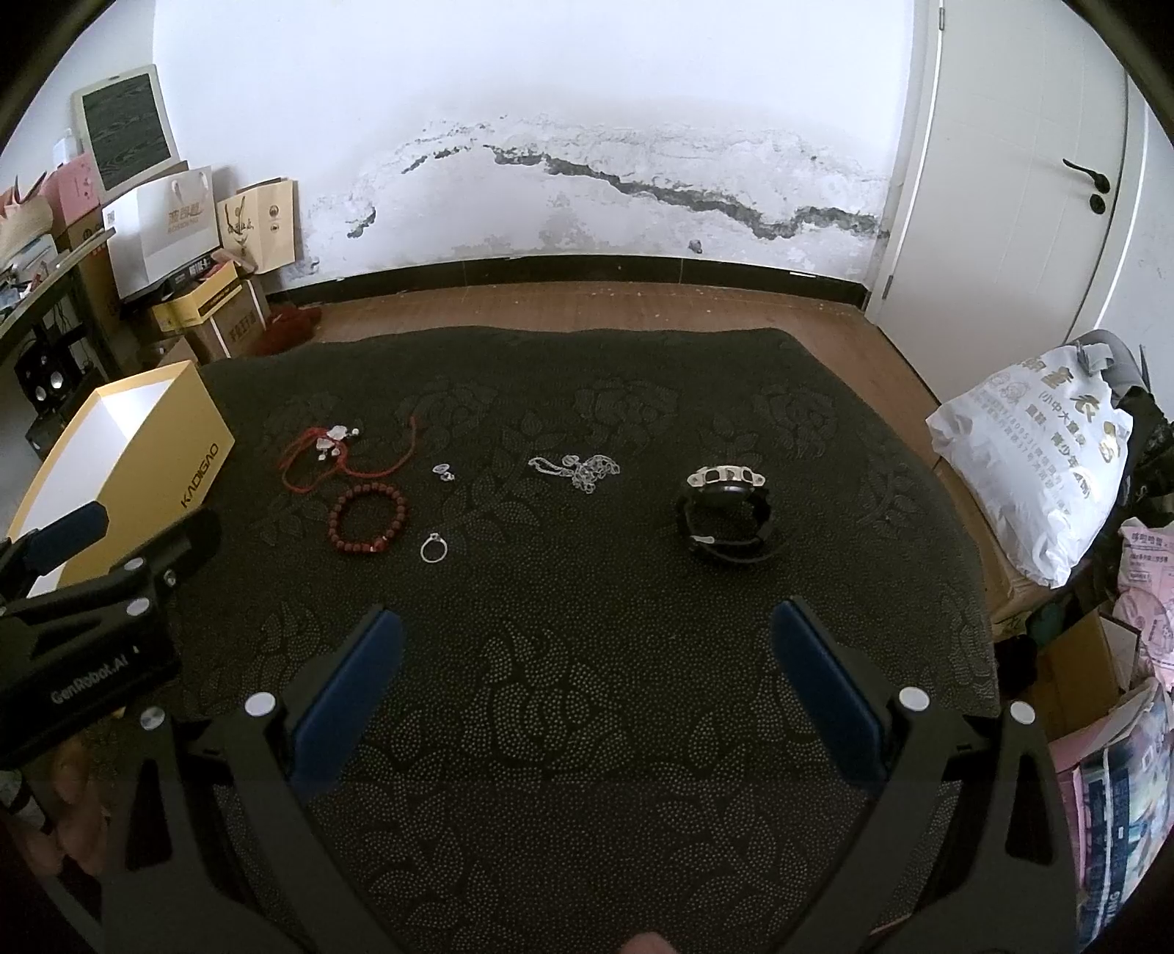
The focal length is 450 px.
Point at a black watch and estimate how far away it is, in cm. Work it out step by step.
Position in the image: (727, 514)
Opposite edges: (712, 467), (737, 565)
Size in pixels = sqrt((737 - 712)^2 + (565 - 467)^2) = 101 px
Real size: about 6.6 cm
Depth = focal length * real size / size in pixels = 450 * 6.6 / 101 = 29.4 cm
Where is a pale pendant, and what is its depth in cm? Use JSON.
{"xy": [337, 433], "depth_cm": 36.0}
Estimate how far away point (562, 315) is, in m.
1.365
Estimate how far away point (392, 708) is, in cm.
21.7
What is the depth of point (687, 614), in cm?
26.4
